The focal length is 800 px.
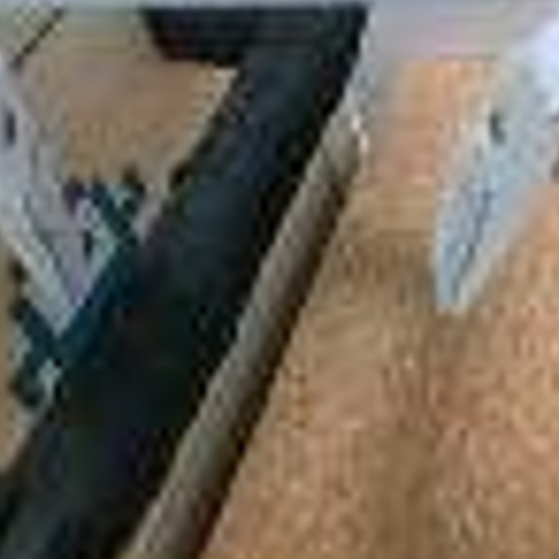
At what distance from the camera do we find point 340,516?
30.5 centimetres

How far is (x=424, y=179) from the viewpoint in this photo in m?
0.401

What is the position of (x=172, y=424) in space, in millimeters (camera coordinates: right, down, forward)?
(-23, 32, 176)

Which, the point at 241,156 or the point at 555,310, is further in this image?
the point at 555,310

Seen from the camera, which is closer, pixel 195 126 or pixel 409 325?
pixel 195 126

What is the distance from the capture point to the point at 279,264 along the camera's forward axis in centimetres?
38.8

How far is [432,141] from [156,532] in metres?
0.235

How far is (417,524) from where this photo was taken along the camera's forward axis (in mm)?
295

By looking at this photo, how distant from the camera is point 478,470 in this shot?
30.1 cm

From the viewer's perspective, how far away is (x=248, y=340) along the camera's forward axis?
1.203ft

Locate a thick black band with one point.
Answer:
(218, 264)

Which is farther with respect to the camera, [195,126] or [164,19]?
[195,126]

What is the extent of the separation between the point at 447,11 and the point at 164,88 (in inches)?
8.47

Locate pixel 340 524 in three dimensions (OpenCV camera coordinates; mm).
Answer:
(23, 91, 304)

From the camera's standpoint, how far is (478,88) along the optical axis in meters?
0.432

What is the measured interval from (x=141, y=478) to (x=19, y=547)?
0.087ft

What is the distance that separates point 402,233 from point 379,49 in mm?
139

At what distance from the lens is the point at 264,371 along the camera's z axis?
1.235ft
